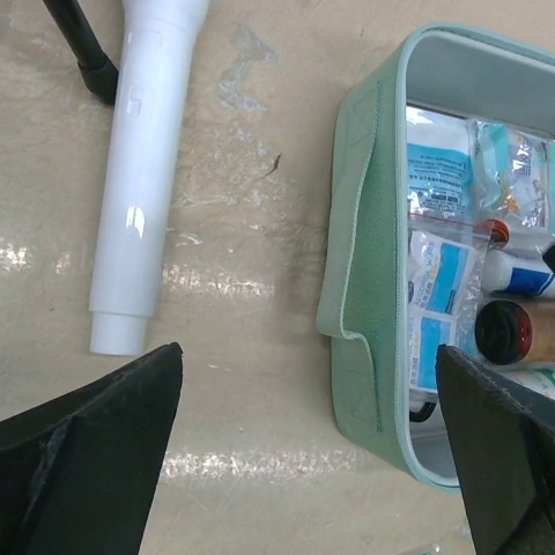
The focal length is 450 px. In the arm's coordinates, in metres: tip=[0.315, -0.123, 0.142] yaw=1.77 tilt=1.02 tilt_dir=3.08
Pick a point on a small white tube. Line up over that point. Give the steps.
Small white tube: at (161, 28)
Where the gripper would land: (230, 346)
Offset right in the picture ≈ -0.048 m
Offset up in the picture ≈ 0.162 m
Picture right, in the arm's axes = (cos(yaw), sin(yaw)) = (cos(1.77), sin(1.77)) = (-0.198, 0.980)
Picture up, in the arm's axes = (-sin(yaw), cos(yaw)) = (-0.980, -0.198)
Move = offset right × picture right + offset up × picture up = -0.048 × (-0.198, 0.980) + 0.162 × (-0.980, -0.198) = (-0.149, -0.079) m
Target = tip + move = (0.315, -0.123) + (-0.149, -0.079) = (0.166, -0.202) m
Distance to move = √((-0.149)² + (-0.079)²) = 0.169 m
Lined up before the move (within 0.02 m)? 0.169 ≥ 0.02, so no
